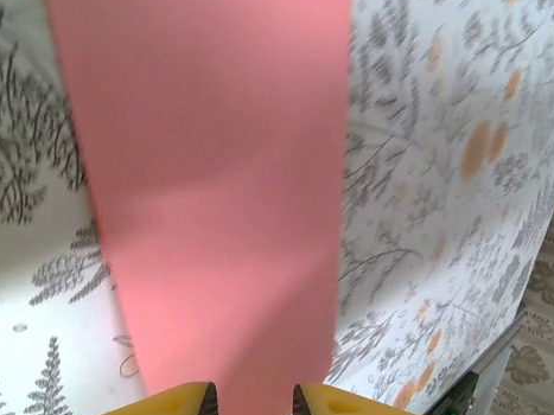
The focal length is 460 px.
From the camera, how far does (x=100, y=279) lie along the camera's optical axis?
0.120 metres

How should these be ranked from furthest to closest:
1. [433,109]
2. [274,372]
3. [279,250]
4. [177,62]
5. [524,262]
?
1. [524,262]
2. [433,109]
3. [274,372]
4. [279,250]
5. [177,62]

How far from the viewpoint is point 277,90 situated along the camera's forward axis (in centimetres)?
15.0

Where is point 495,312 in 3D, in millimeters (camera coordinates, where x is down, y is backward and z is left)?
(119, -529, -246)

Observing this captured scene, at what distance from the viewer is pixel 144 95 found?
0.114 metres

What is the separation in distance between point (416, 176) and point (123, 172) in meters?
0.177

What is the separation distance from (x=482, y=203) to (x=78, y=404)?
0.318 m

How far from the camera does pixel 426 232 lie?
289mm

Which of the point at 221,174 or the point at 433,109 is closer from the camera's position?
the point at 221,174

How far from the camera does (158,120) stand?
0.392 ft

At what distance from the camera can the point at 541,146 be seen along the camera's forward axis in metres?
0.436

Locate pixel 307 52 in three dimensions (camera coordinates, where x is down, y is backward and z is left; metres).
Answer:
(-0.051, -0.156, -0.010)

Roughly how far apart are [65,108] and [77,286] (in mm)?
45

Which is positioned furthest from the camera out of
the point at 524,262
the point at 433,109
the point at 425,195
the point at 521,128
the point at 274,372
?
the point at 524,262

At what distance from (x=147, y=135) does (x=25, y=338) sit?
2.33 inches

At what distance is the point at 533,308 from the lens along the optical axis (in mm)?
687

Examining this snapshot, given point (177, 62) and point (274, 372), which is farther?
point (274, 372)

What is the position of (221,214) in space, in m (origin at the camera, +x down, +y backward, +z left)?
(0.002, -0.147, 0.018)

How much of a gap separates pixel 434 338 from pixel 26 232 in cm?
35.1

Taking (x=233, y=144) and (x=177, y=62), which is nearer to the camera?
(x=177, y=62)

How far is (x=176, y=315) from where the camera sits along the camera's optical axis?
14.5cm

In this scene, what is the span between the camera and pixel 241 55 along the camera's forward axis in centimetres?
13.4

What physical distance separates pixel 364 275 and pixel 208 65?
0.496ft
